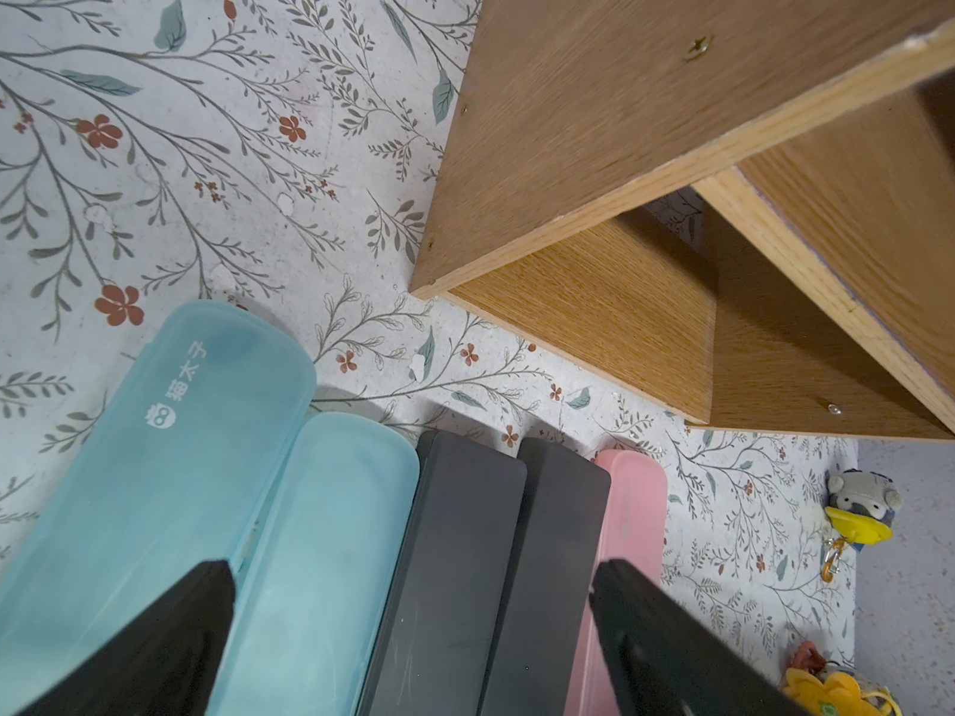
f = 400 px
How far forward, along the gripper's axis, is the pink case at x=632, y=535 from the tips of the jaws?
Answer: Approx. 16.3cm.
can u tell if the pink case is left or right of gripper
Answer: Right.
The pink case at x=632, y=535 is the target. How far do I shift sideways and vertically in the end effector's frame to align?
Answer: Right 16.8cm, then down 17.9cm.
